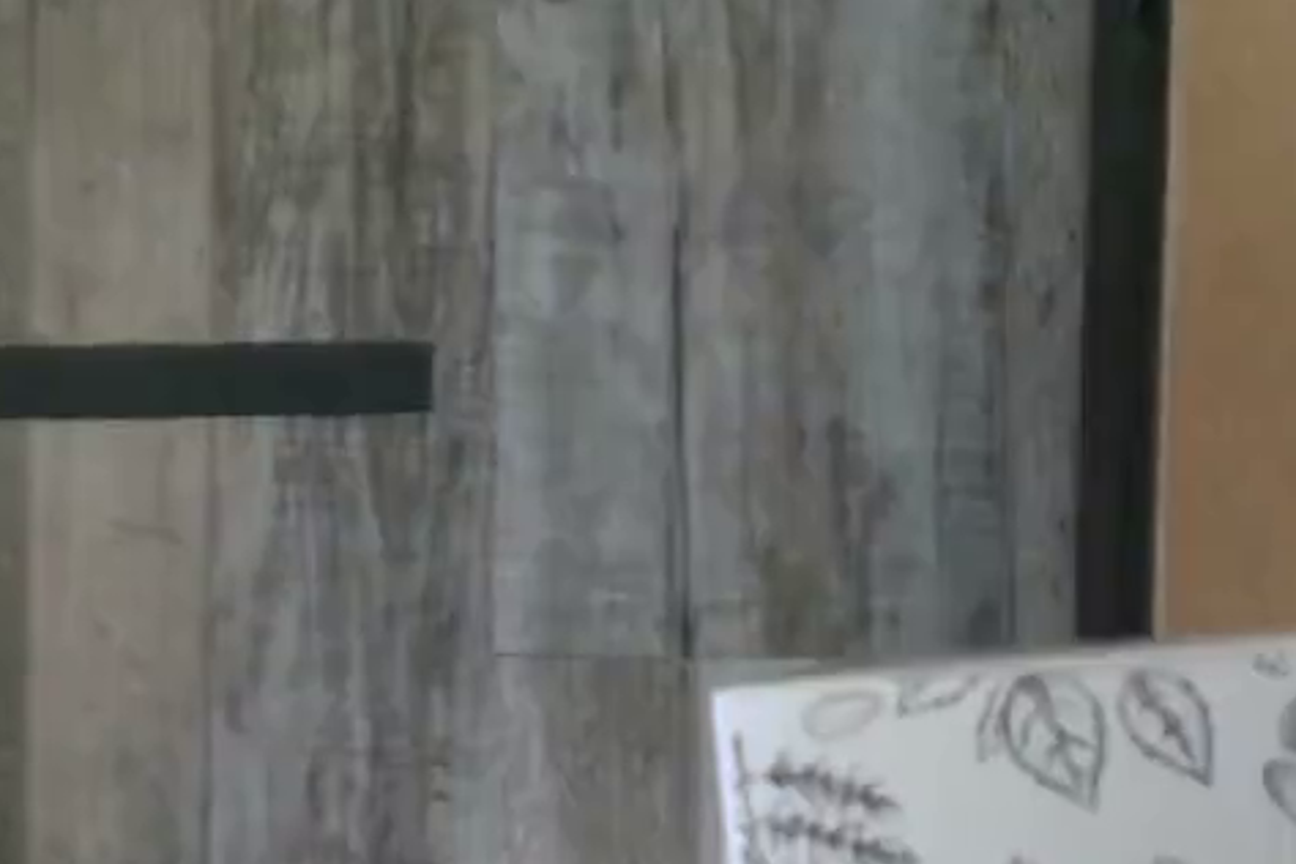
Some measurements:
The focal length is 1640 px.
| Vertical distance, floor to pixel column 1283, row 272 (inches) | 2.9 |
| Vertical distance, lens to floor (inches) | 16.7 |
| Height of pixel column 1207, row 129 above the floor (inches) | 2.9 |
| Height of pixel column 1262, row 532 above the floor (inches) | 2.8 |
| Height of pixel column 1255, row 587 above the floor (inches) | 2.8 |
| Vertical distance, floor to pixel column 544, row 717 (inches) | 0.0 |
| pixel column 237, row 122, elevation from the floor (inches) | 0.0 |
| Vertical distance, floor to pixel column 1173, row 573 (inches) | 2.8 |
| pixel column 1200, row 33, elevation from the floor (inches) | 2.8 |
